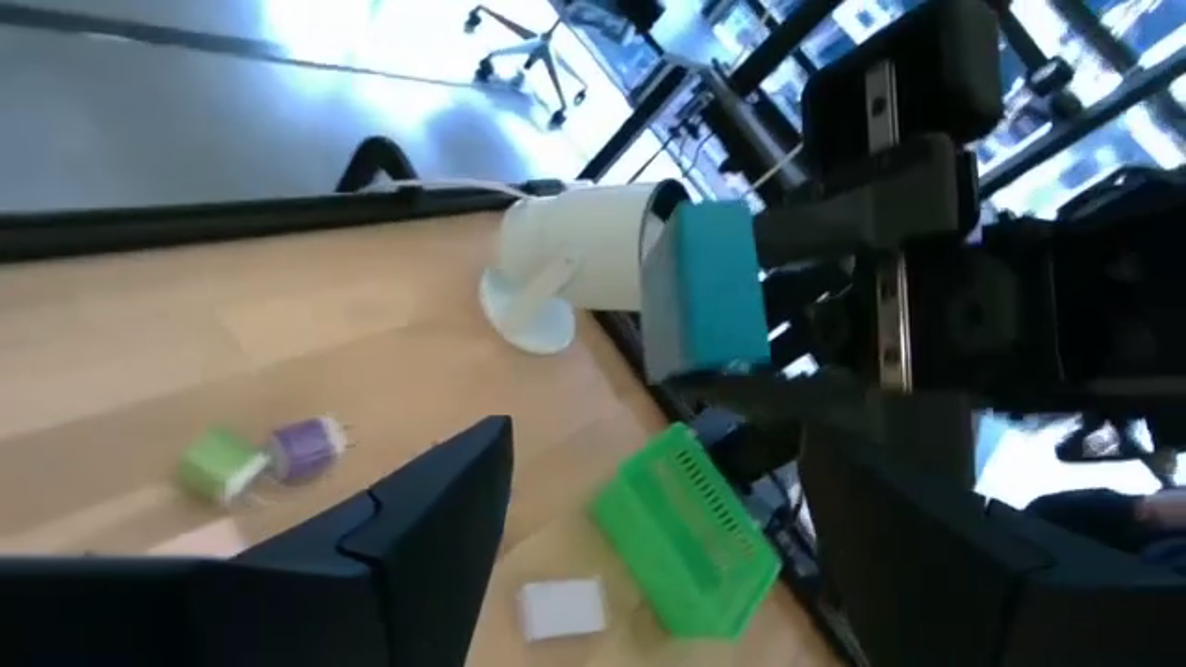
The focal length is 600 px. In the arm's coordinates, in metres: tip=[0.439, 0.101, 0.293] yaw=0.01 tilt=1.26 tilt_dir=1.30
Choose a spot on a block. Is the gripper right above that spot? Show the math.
Block: at (705, 306)
Spot straight below the gripper: below the picture
Error right in the picture: about 0.002 m
Error up in the picture: about 0.026 m
Picture right, in the arm's axes = (cos(yaw), sin(yaw)) = (cos(0.01), sin(0.01)) = (1.000, 0.010)
Picture up, in the arm's axes = (-sin(yaw), cos(yaw)) = (-0.010, 1.000)
Move = error right * picture right + error up * picture up = 0.002 * (1.000, 0.010) + 0.026 * (-0.010, 1.000) = (0.002, 0.026) m
New position = tip + move = (0.439, 0.101) + (0.002, 0.026) = (0.441, 0.127) m
Length of the move = sqrt(0.002^2 + 0.026^2) = 0.026 m
Lined up (within 0.02 m)? 0.026 >= 0.02, so no
